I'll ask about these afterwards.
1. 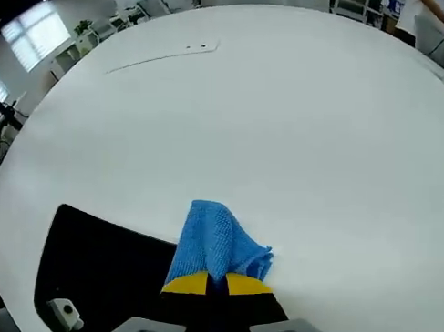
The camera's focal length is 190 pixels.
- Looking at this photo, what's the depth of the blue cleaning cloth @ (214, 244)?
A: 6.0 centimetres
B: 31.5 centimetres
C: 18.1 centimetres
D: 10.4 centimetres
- D: 10.4 centimetres
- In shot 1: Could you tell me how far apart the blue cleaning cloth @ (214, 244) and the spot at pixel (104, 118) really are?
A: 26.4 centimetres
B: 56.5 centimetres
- A: 26.4 centimetres
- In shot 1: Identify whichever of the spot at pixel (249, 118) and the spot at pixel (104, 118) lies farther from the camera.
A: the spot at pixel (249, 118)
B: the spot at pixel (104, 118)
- B: the spot at pixel (104, 118)
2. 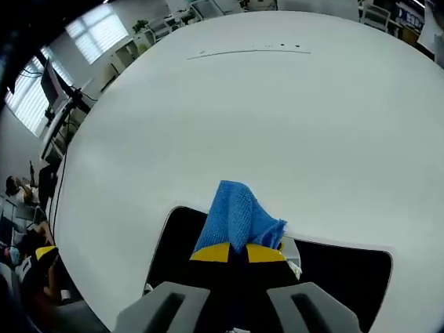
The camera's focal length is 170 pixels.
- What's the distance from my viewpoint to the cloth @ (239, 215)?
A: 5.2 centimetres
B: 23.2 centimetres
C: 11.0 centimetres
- C: 11.0 centimetres
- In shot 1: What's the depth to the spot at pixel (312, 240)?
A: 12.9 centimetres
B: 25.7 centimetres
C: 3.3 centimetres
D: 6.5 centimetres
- A: 12.9 centimetres
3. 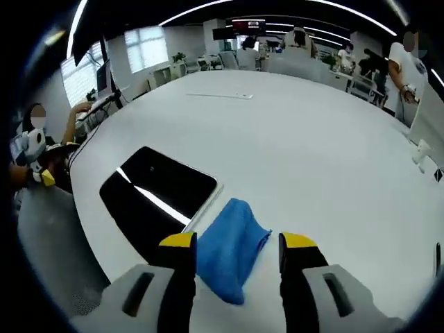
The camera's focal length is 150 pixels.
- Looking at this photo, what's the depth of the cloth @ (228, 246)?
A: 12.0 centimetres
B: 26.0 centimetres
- A: 12.0 centimetres
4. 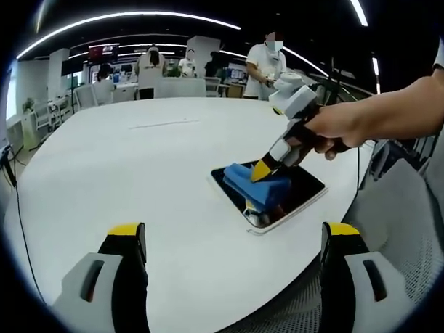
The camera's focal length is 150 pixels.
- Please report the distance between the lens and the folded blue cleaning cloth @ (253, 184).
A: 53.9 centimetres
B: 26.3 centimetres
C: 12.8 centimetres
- B: 26.3 centimetres
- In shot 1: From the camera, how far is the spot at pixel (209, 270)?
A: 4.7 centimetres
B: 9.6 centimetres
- B: 9.6 centimetres
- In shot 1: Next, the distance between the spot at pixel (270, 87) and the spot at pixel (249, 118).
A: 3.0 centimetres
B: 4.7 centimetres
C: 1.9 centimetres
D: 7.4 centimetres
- D: 7.4 centimetres
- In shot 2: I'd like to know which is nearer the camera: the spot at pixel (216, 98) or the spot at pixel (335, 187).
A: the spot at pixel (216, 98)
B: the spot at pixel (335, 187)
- B: the spot at pixel (335, 187)
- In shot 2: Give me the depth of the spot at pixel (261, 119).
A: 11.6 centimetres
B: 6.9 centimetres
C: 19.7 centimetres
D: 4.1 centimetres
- C: 19.7 centimetres
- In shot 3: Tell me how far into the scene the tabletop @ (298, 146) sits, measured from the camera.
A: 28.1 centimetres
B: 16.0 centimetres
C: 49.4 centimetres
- A: 28.1 centimetres
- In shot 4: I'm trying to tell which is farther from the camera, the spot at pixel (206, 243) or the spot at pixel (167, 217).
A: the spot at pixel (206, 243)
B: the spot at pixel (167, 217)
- B: the spot at pixel (167, 217)
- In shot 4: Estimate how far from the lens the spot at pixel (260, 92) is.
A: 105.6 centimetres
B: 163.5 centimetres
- B: 163.5 centimetres
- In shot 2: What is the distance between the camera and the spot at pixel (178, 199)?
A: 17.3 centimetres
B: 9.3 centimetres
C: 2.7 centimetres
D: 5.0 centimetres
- A: 17.3 centimetres
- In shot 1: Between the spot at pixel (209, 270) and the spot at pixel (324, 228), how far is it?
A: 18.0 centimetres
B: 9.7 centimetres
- B: 9.7 centimetres
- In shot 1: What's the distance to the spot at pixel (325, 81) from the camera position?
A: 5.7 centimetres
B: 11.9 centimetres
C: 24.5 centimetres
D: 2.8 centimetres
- C: 24.5 centimetres
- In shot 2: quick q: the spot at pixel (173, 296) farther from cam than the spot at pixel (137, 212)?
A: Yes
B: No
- B: No
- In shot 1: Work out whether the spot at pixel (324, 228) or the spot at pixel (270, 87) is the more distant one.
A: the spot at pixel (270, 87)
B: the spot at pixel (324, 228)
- A: the spot at pixel (270, 87)
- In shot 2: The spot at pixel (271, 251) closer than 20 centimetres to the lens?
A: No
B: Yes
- B: Yes
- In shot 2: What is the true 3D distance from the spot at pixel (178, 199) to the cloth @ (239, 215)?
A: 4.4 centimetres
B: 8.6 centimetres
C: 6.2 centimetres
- B: 8.6 centimetres
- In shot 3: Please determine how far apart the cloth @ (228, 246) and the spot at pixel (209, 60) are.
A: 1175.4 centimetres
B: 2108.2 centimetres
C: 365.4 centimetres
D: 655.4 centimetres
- C: 365.4 centimetres
